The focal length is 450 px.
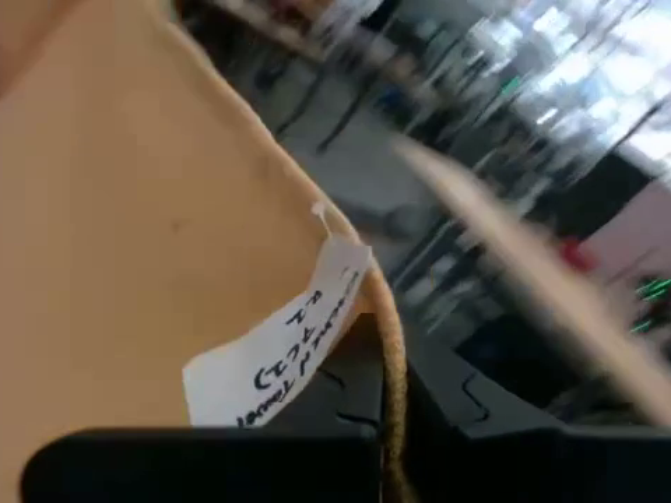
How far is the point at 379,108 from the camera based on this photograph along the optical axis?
4.286 meters

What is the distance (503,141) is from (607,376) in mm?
2512

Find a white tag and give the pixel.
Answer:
[290,348]

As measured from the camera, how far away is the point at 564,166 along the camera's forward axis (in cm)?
323.6

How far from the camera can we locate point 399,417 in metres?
0.081

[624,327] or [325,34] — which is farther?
[325,34]

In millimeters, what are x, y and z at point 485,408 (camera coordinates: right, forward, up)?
(21, 63, -22)

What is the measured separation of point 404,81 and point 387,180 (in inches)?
36.67

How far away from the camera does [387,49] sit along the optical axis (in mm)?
3925

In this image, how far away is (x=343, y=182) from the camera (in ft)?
12.864

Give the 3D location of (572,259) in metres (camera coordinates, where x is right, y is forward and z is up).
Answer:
(1.400, 2.659, -0.046)

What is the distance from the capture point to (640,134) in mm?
3163

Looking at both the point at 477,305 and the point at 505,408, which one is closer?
the point at 505,408

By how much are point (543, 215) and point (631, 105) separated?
1133 millimetres

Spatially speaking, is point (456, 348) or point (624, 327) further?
point (456, 348)

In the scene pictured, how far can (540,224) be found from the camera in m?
2.933

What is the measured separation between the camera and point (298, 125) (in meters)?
4.000

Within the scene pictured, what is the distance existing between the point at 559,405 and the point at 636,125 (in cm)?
215.6
